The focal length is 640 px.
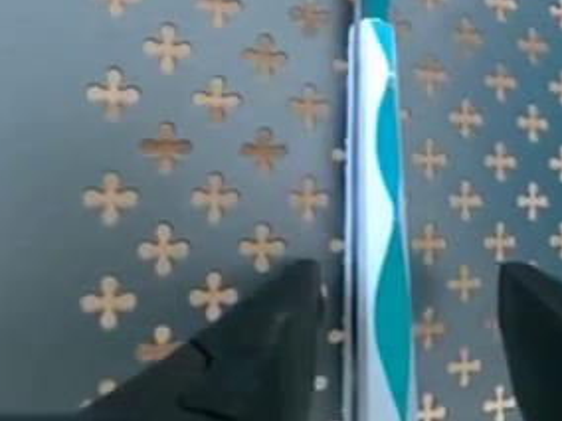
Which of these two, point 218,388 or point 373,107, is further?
point 373,107

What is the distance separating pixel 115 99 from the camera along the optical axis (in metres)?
0.102

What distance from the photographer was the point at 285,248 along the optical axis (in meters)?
0.108

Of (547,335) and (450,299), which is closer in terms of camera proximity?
(547,335)

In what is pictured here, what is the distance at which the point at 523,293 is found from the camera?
90mm

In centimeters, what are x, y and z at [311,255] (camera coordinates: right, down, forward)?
(0.5, 0.8, 10.9)

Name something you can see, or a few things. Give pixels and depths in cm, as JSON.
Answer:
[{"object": "light blue wavy handle", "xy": [380, 218], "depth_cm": 10.6}]

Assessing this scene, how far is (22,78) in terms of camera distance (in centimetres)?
9.9

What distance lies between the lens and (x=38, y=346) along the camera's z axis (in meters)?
0.099

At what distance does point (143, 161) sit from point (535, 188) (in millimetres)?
75

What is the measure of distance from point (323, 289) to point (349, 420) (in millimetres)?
22

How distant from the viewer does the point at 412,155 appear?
0.116 meters

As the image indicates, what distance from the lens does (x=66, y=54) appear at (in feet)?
0.329

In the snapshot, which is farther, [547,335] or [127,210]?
[127,210]

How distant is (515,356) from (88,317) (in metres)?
0.065

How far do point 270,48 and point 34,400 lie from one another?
6.5 cm

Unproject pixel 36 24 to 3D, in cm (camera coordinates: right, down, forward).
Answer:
(-3.6, -2.8, 9.9)

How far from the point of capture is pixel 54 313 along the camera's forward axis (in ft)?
0.326
